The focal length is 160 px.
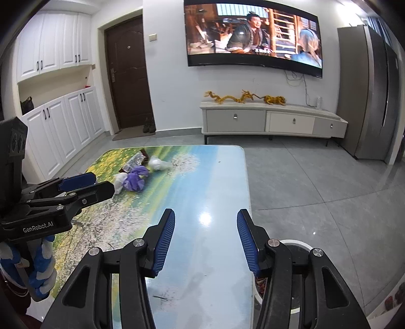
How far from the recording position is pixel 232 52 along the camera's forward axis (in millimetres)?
1203

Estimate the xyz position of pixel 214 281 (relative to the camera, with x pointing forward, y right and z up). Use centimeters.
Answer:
(19.2, 1.3, -16.2)

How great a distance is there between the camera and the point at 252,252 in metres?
0.077

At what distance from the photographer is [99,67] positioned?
1.598 m

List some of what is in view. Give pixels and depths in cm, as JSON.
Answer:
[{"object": "dark door", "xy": [129, 76], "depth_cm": 192.9}, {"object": "purple wrapper", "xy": [137, 178], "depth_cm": 35.9}, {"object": "white-rimmed bin", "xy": [298, 244], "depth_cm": 40.2}]

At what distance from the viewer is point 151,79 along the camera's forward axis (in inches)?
57.74

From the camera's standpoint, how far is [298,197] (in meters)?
0.907

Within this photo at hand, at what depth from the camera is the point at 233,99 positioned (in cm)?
150.0

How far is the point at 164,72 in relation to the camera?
4.645 feet

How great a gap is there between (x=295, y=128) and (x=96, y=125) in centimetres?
282.4

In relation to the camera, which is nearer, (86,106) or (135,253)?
(135,253)

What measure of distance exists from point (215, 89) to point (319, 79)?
52.58 inches

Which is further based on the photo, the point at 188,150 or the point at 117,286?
the point at 188,150

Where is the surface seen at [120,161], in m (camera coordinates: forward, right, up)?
(0.508, -0.307, 0.039)

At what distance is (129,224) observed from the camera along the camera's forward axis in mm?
285

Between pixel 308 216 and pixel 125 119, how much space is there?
284.9 centimetres

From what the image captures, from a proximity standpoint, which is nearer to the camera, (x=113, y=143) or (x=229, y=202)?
(x=229, y=202)

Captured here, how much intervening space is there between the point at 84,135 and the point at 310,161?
9.479 feet
